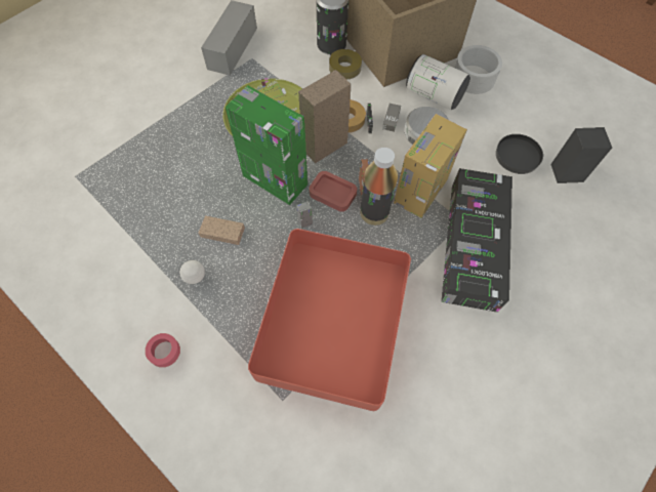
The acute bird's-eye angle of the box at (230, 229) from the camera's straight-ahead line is 78°.
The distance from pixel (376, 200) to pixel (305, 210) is 12.1 cm.
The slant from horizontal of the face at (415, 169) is 90°.
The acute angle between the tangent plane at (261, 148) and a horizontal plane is 90°.
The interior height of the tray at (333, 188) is 0.9 cm.
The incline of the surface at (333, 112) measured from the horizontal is 90°.
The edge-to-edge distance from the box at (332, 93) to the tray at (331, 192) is 3.2 cm.
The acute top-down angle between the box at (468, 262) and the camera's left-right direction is 79°.
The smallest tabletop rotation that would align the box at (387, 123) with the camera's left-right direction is 75°.
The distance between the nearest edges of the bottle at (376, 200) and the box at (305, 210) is 9.0 cm.
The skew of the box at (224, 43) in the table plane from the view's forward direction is 17°.
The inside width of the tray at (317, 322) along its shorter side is 20.1 cm.
